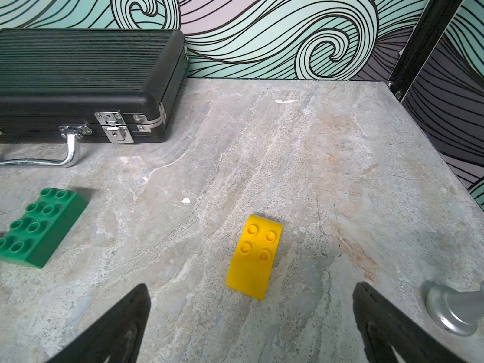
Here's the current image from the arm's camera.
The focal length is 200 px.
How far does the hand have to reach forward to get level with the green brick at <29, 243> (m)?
0.066 meters

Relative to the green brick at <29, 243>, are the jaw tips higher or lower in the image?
lower

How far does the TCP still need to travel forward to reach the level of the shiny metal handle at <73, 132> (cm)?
17.0 centimeters

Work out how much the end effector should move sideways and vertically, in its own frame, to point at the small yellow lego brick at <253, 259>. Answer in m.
0.004 meters right; 0.041 meters down

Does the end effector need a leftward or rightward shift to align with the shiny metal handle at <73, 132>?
left

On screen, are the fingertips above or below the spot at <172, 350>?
above

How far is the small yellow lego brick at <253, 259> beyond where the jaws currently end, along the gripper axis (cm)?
5.9 centimeters

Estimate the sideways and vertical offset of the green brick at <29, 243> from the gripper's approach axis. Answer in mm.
184 millimeters left; 34 millimeters down

